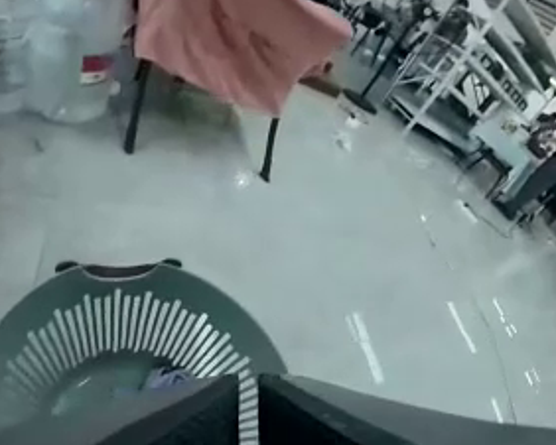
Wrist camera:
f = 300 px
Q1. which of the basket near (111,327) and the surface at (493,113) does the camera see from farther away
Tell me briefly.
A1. The surface at (493,113) is the farther one.

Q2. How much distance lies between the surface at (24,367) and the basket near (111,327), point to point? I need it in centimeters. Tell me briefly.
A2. About 13cm.

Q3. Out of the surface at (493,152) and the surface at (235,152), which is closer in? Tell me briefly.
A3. The surface at (235,152) is the nearer one.

